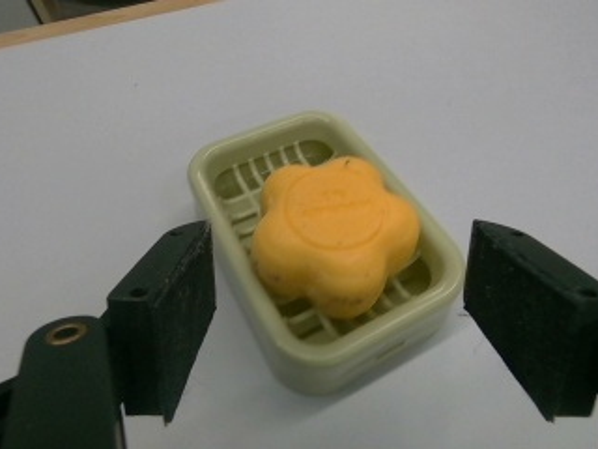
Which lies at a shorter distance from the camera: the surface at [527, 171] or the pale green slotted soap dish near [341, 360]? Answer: the pale green slotted soap dish near [341, 360]
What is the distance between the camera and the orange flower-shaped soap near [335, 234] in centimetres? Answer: ~14.3 cm
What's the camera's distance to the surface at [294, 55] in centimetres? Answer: ~29.9 cm
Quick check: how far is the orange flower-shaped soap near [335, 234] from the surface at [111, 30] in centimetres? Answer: ~28.3 cm
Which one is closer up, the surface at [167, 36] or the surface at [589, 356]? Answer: the surface at [589, 356]
